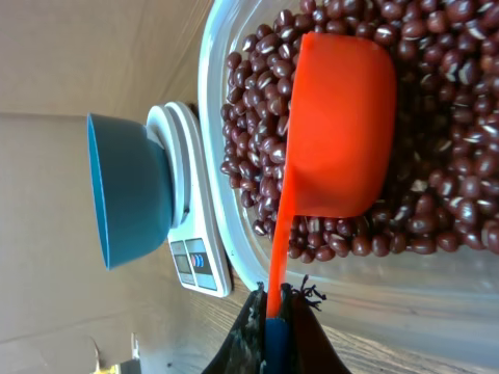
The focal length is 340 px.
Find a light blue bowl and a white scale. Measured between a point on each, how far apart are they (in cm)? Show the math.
Light blue bowl: pixel (130, 175), depth: about 30.7 cm
White scale: pixel (195, 242), depth: about 35.5 cm
Offset in the image plane: about 8.4 cm
Depth offset = 35.5 - 30.7 = 4.8 cm
Total distance = sqrt(offset in the image plane^2 + depth offset^2) = sqrt(8.4^2 + 4.8^2) = 9.7 cm
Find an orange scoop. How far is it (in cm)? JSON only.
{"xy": [343, 97], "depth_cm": 9.3}
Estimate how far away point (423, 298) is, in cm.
15.2
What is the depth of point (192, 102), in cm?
38.8
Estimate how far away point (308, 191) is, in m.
0.096
